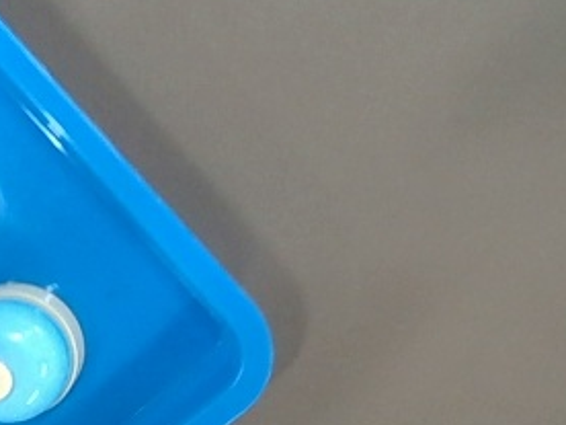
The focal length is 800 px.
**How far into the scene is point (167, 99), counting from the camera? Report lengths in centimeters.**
Its depth is about 36.6 cm.

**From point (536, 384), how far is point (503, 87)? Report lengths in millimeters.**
That's roughly 145 mm.

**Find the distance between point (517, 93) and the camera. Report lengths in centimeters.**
It's about 36.6 cm away.

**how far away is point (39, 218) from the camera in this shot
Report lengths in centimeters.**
37.5 cm or so.

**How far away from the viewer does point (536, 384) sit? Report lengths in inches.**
Approximately 15.4 in.

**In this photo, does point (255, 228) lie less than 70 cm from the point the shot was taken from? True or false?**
true

